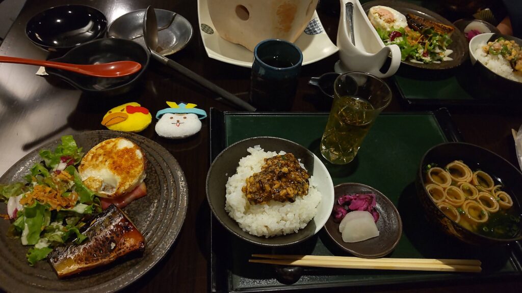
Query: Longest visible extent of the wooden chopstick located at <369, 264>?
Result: 22 cm
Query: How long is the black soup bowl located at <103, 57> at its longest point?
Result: 14 cm
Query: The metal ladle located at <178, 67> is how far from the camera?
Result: 48 cm
